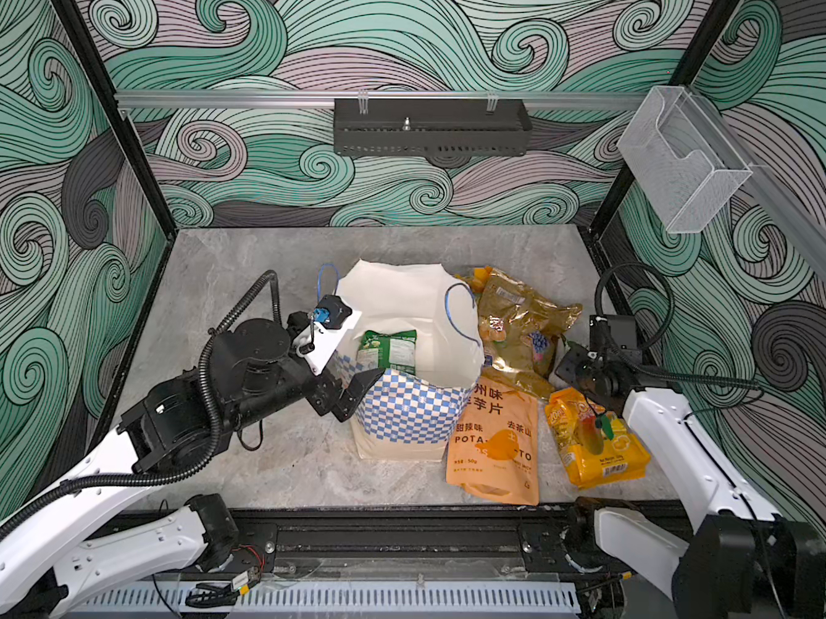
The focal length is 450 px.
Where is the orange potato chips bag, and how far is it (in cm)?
(497, 419), 86.9 cm
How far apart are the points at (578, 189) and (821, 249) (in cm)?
59.5
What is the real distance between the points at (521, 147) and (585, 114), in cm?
22.6
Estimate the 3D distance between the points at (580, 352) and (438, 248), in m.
0.506
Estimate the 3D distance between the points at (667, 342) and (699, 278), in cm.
17.1
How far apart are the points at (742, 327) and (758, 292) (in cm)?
7.3
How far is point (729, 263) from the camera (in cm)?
84.7
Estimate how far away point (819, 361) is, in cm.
67.9
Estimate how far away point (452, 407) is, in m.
0.687
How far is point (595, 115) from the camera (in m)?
1.038
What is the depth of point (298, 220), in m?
1.259
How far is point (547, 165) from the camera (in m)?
1.146
